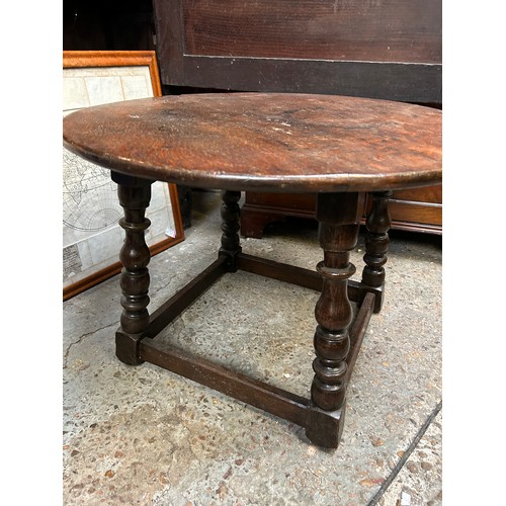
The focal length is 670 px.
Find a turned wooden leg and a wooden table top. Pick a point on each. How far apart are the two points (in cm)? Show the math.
Turned wooden leg: at (333, 307), depth ≈ 117.9 cm
Wooden table top: at (264, 142), depth ≈ 108.5 cm
Offset across the image ≈ 30.1 cm
Depth offset = 117.9 − 108.5 = 9.4 cm
Straight-line distance = √(offset across the image² + depth offset²) = √(30.1² + 9.4²) = 31.5 cm
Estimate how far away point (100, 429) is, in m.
1.278
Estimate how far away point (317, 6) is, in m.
1.760
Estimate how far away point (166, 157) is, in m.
1.024
